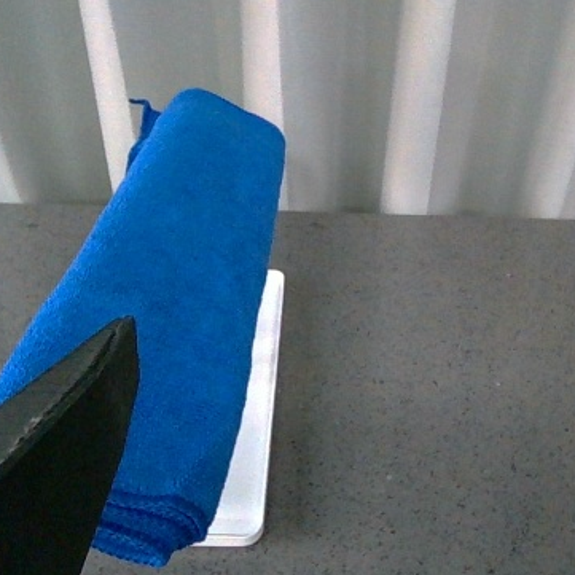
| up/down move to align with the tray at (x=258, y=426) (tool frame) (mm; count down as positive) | 275 |
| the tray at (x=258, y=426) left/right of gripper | left |
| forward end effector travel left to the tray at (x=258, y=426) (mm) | 226 |
